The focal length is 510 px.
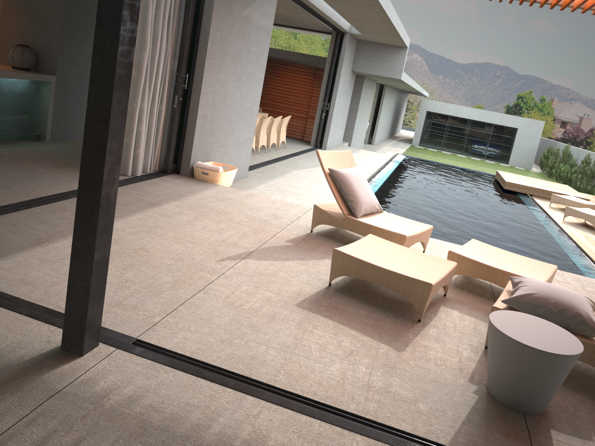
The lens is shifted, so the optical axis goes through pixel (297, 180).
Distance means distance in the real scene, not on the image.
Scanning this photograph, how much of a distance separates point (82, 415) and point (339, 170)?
11.4ft

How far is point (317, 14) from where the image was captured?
11296mm

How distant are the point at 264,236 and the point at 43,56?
4.43 meters

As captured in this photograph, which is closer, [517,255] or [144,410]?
[144,410]

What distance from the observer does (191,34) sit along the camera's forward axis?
20.7ft

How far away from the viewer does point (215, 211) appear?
531 cm

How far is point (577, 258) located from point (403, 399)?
6.11 meters

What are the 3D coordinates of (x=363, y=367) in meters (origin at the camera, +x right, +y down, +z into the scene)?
(0.36, 1.03, 2.83)

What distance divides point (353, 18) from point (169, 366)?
9860 millimetres

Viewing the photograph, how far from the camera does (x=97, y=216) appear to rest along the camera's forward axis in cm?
228

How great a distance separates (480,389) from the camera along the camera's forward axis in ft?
9.25

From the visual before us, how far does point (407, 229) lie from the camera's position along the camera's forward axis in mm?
4902

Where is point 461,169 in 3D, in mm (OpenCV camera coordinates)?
(5218, -339, 16324)

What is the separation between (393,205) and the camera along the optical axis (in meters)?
8.80

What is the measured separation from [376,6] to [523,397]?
24.9 feet

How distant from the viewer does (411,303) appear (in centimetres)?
385

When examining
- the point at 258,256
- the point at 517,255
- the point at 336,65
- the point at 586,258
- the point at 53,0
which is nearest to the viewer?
the point at 258,256

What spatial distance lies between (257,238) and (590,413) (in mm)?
2811

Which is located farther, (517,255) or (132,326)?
(517,255)

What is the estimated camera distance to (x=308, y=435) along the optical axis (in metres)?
2.17

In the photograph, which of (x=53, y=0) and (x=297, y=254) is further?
(x=53, y=0)

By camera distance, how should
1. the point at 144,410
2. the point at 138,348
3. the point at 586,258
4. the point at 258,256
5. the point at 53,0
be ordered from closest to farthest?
the point at 144,410, the point at 138,348, the point at 258,256, the point at 53,0, the point at 586,258

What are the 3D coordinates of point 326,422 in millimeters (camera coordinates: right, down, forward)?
(127, 1075, 2274)
